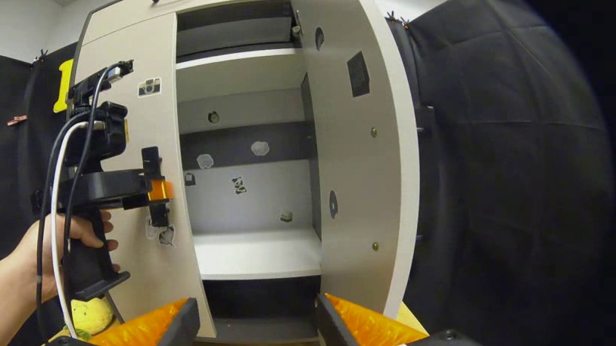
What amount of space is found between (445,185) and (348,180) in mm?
848

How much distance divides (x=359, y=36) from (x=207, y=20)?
1.471 ft

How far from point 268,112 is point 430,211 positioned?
819 millimetres

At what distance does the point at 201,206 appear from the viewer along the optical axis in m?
0.64

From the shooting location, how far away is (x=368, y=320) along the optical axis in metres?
0.11

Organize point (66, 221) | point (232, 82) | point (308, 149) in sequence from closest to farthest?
point (66, 221), point (232, 82), point (308, 149)

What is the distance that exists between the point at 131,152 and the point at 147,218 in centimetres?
13.6

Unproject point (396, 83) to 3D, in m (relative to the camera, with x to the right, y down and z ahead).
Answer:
(0.059, -0.065, 0.139)

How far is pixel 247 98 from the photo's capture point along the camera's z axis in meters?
0.63

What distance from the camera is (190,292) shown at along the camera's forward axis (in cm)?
37.9

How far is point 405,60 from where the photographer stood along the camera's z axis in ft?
3.18

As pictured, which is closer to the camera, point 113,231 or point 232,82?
point 113,231

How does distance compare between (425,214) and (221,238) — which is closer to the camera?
(221,238)

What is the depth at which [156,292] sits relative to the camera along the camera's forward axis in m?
0.35

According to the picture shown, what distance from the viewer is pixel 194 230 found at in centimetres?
64.8

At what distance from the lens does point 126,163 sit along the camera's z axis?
325mm

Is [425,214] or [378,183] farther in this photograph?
[425,214]

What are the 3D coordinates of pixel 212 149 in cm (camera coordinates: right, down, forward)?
(-26.3, -7.9, 63.3)

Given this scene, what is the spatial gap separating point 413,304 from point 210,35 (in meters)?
1.45

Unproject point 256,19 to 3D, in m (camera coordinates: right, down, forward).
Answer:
(-0.093, -0.420, 0.459)

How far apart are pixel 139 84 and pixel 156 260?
14.60 inches

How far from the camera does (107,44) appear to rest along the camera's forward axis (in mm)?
284

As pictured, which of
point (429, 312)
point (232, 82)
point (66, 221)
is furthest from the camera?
point (429, 312)
